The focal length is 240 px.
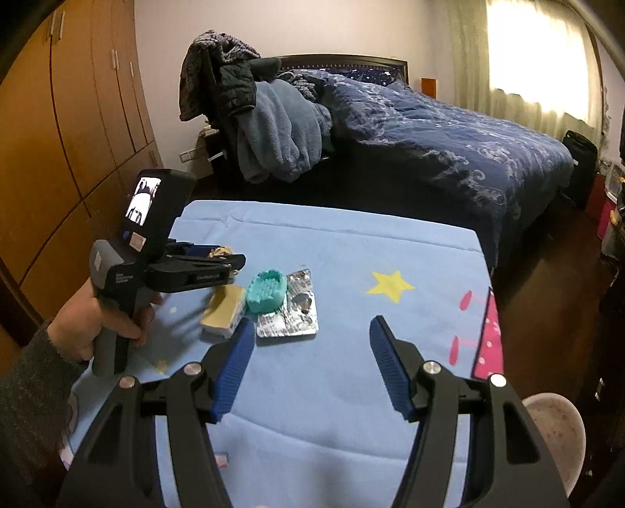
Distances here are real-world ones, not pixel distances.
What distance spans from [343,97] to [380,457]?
0.929 meters

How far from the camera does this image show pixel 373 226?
338mm

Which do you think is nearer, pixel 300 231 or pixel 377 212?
pixel 300 231

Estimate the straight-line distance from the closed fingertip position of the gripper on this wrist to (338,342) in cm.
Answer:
8.6

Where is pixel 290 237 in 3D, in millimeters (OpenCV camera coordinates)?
(-33, -32, 337)

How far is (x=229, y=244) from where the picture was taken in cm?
33.9

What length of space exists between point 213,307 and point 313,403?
136mm

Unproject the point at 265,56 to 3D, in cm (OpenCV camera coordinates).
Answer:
(-44.6, -186.9, 158.5)

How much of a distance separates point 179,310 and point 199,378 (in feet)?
0.711

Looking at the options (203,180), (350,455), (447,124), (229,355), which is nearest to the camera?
(229,355)

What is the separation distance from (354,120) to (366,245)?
23.58 inches

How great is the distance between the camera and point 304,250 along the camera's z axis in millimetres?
311

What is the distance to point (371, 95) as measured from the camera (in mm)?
726

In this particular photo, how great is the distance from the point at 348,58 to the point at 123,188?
2.359 m

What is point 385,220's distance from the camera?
348 millimetres

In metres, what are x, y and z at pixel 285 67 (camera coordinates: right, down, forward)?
(-0.253, -1.756, 1.655)

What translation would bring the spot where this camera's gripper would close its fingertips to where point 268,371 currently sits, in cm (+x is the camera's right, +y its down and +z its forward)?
(-4.0, 5.9, 5.9)

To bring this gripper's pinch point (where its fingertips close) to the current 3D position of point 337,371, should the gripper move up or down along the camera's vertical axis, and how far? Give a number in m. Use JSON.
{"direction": "down", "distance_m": 0.056}

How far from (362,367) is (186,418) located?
0.521ft

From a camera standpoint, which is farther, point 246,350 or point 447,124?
point 447,124

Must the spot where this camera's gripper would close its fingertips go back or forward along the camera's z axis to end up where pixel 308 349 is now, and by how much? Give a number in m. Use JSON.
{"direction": "forward", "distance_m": 0.073}

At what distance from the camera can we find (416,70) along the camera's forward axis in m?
2.150

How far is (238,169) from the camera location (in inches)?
32.40

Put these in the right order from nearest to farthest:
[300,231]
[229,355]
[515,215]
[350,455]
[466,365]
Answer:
1. [229,355]
2. [350,455]
3. [466,365]
4. [300,231]
5. [515,215]

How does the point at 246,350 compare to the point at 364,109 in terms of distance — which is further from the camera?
the point at 364,109

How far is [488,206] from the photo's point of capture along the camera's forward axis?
39.6 cm

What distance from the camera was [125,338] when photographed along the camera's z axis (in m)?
0.173
